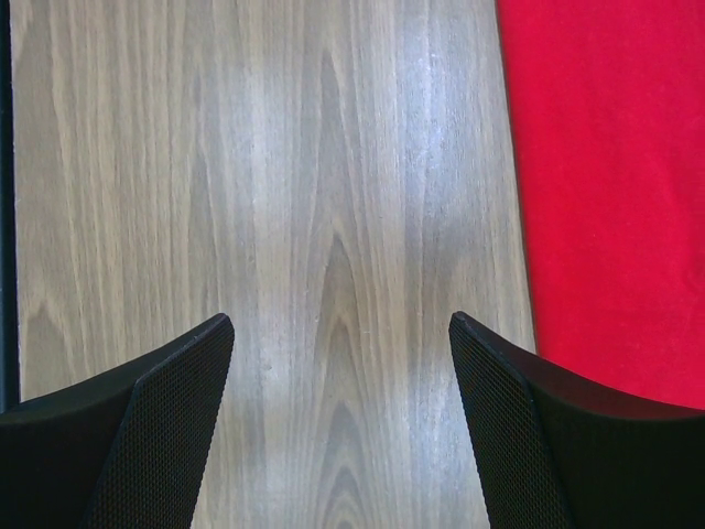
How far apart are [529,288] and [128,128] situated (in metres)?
0.23

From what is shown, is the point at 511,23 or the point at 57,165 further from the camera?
the point at 57,165

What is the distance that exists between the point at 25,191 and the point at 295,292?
16.5cm

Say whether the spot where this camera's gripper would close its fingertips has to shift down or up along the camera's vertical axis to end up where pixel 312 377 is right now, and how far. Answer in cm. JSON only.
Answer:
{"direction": "down", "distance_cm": 4.0}

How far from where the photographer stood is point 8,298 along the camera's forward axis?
0.801 ft

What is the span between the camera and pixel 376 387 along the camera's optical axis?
23.2 centimetres

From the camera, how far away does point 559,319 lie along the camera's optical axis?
21.9cm

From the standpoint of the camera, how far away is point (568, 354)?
21.8 cm

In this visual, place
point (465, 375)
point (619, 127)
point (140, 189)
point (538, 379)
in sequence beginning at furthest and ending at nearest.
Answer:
point (140, 189) > point (619, 127) > point (465, 375) > point (538, 379)

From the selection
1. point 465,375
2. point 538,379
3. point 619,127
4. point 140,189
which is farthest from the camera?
point 140,189

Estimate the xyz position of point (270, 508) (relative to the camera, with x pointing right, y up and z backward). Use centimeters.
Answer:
(-4.7, -13.4, -23.7)

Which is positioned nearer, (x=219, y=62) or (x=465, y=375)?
(x=465, y=375)

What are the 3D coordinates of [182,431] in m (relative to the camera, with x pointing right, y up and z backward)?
(-0.043, -0.041, -0.107)

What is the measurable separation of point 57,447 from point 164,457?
0.04 meters

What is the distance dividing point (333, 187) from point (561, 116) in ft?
0.40

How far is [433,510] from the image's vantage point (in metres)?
0.23

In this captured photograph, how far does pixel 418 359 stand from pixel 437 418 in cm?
3.3

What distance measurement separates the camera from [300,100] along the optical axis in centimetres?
23.1

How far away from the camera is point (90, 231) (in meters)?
0.24

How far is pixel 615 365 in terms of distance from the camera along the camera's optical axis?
21.5cm

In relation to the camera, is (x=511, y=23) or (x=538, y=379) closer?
(x=538, y=379)

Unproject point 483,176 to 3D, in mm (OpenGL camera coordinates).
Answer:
(67, 47, -226)

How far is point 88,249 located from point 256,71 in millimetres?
136

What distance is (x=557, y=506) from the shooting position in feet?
0.23

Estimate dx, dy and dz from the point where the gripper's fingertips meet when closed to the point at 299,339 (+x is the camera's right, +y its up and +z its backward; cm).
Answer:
(-2.4, -2.0, -8.5)

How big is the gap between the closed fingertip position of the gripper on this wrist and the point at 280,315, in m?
0.09

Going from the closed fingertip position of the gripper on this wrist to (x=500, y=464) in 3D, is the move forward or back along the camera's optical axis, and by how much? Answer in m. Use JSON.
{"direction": "back", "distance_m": 0.050}
